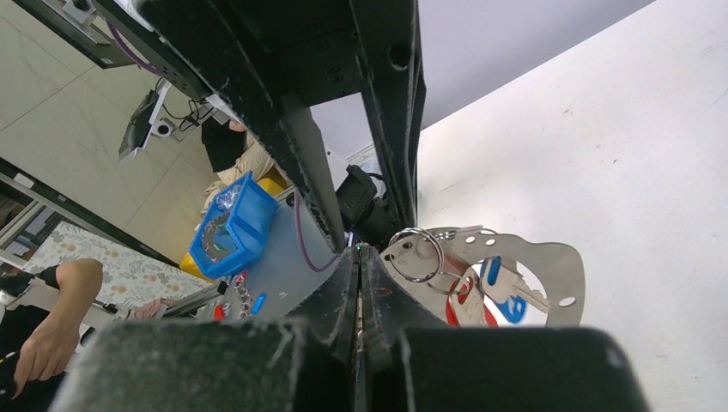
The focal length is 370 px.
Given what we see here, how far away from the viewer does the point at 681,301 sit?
30.7 cm

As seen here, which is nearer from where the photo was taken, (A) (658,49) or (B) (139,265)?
(A) (658,49)

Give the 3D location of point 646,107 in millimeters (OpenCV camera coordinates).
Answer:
(347, -125, 451)

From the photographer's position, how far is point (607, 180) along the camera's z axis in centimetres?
42.2

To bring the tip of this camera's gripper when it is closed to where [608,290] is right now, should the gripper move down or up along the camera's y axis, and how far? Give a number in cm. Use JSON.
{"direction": "down", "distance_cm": 5.9}

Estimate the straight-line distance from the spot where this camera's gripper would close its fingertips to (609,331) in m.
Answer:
0.296

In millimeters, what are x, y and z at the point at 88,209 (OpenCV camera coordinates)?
(-1746, -1, 2325)

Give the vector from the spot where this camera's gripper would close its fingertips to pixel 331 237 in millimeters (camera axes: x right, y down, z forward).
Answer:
(-13, -5, 14)

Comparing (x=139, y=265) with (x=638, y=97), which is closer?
(x=638, y=97)

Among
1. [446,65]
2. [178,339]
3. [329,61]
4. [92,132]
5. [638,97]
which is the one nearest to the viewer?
[178,339]

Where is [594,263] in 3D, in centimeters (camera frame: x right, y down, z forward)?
(23.3, 5.5, 37.3)

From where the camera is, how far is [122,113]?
2523 mm

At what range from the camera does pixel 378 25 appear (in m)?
0.118

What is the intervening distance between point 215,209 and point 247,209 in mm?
145

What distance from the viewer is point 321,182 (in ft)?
0.529

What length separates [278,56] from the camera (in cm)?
14.5

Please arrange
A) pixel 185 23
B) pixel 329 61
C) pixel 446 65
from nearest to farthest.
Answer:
pixel 185 23 < pixel 329 61 < pixel 446 65

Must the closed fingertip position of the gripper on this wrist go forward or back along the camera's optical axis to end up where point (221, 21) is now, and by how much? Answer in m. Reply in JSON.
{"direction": "back", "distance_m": 0.038}

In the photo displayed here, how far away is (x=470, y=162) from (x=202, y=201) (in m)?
2.709

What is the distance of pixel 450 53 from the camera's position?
69.5 centimetres

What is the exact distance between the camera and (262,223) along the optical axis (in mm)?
920

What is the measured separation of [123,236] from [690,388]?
282.8cm

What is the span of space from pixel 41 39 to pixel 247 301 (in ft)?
8.514

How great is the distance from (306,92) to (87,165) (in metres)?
2.796

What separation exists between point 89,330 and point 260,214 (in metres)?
0.527

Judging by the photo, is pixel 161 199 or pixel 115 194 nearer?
pixel 115 194

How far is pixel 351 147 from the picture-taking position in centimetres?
83.4
